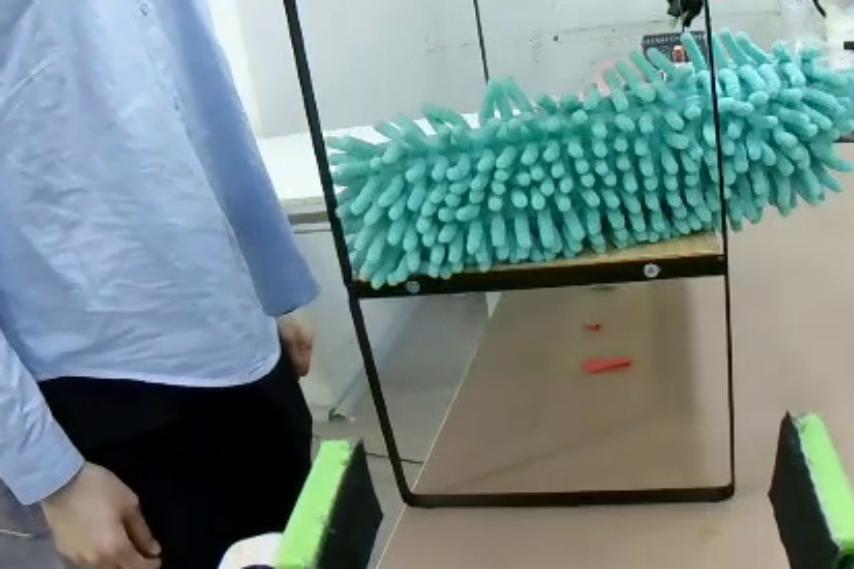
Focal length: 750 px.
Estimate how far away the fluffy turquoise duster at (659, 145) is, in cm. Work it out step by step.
Physical span ≈ 28.4 cm
Opposite edges: (339, 214), (849, 105)
Apparent span = √((849 − 339)² + (214 − 105)²) = 522 px
Distance from the camera = focal length × physical span / apparent span = 750 × 28.4 / 522 = 40.8 cm
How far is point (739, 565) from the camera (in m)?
0.364
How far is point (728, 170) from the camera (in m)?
0.378
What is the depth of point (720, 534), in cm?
39.0
